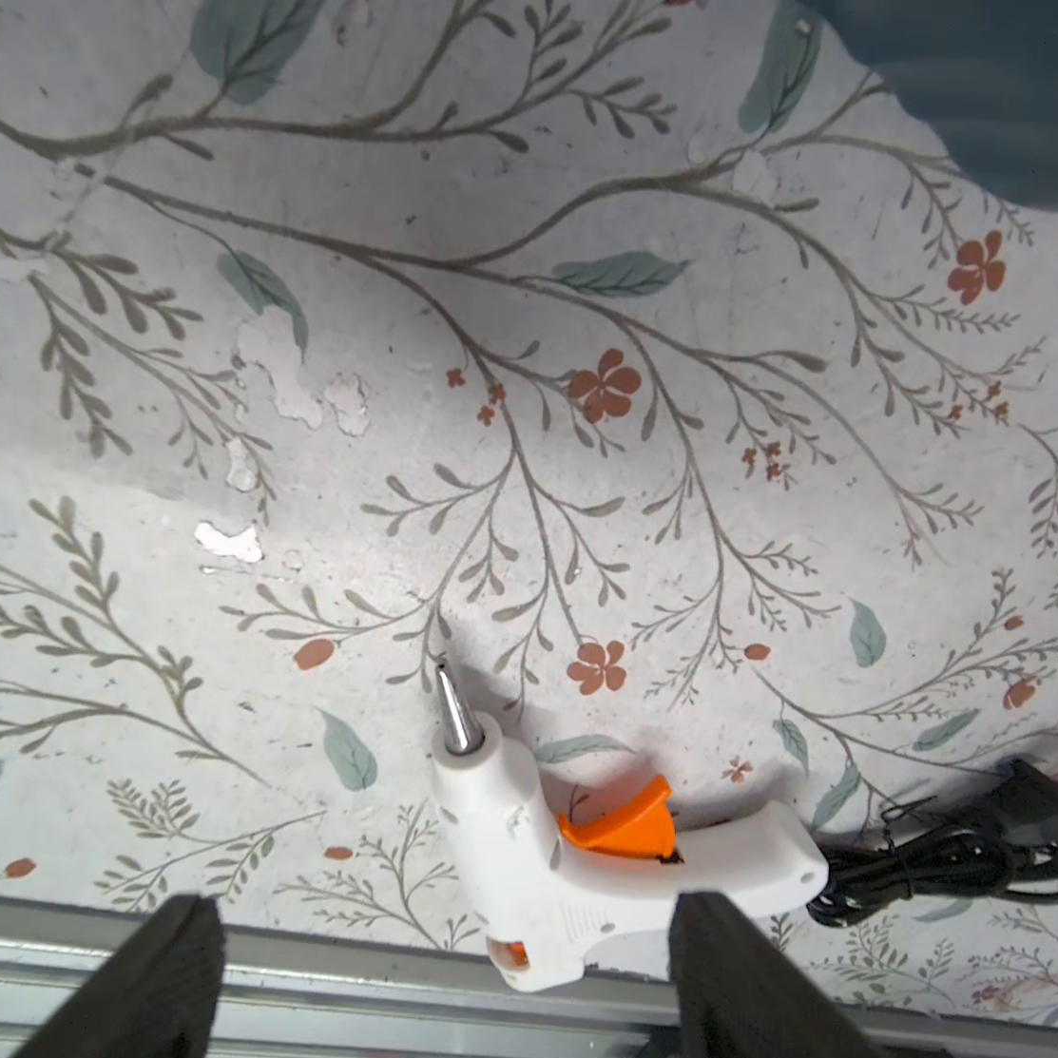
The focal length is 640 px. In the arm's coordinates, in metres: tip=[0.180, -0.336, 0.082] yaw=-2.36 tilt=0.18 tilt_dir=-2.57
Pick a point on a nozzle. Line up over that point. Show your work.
Nozzle: pixel (464, 739)
Spot straight below the gripper: (425, 620)
Gap right in the picture ≈ 0.009 m
Gap up in the picture ≈ -0.031 m
Picture right, in the arm's axes = (cos(yaw), sin(yaw)) = (cos(-2.36), sin(-2.36)) = (-0.710, -0.704)
Picture up, in the arm's axes = (-sin(yaw), cos(yaw)) = (0.704, -0.710)
Move = gap right · picture right + gap up · picture up = 0.009 · (-0.710, -0.704) + (-0.031) · (0.704, -0.710) = (-0.028, 0.016) m
Goal = tip + move = (0.180, -0.336) + (-0.028, 0.016) = (0.152, -0.320) m
Length of the move = √((-0.028)² + 0.016²) = 0.032 m
Lined up to begin with (within 0.02 m)? 0.032 ≥ 0.02, so no
